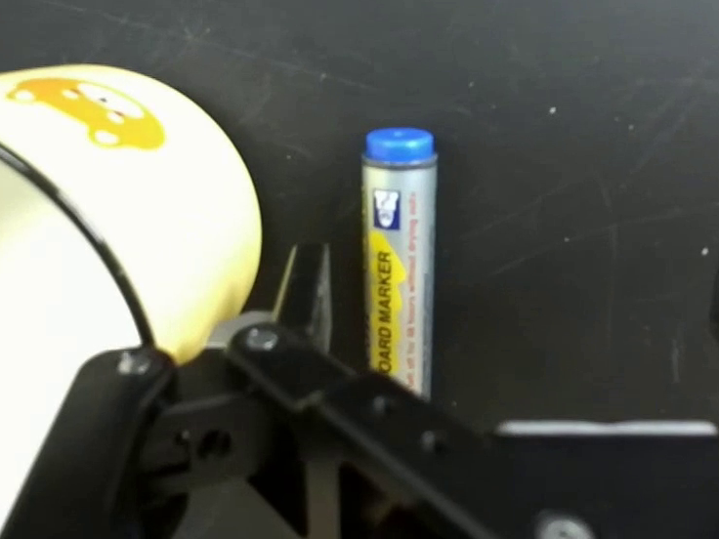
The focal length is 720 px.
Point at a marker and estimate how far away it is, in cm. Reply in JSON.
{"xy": [401, 255], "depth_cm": 17.9}
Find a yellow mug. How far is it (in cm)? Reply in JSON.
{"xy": [193, 188], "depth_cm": 16.4}
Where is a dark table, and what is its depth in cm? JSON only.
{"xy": [596, 61], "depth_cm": 18.0}
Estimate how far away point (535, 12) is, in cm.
17.8
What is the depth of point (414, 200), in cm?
17.5
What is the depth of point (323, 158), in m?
0.194
